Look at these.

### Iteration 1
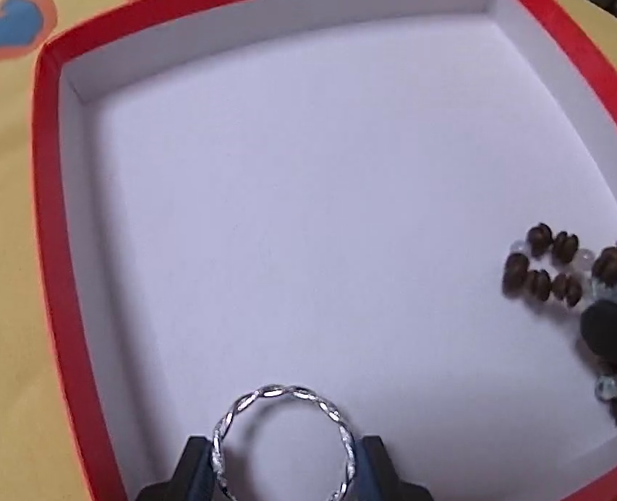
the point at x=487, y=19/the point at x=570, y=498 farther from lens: point at x=487, y=19
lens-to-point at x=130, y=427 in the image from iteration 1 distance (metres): 0.11

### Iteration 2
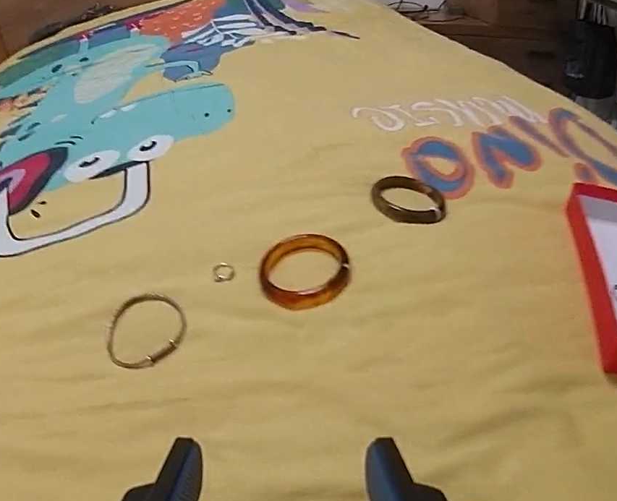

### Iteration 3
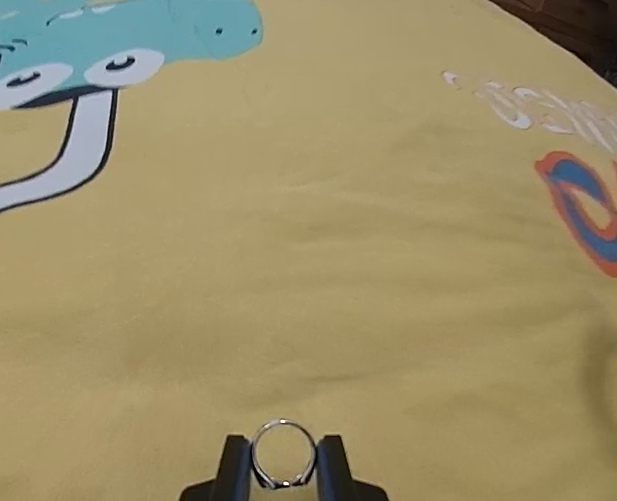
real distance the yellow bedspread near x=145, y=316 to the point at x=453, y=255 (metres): 0.15
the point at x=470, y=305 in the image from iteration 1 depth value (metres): 0.14
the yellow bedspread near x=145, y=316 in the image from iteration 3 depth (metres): 0.18
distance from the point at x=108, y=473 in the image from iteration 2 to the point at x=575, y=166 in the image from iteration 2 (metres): 0.58
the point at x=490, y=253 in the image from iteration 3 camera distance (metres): 0.23
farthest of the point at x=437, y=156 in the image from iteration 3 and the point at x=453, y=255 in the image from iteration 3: point at x=437, y=156 in the image from iteration 3
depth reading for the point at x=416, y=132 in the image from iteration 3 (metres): 0.30
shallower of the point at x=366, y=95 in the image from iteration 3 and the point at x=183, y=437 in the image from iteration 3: point at x=183, y=437 in the image from iteration 3
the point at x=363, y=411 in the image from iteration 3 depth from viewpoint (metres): 0.16
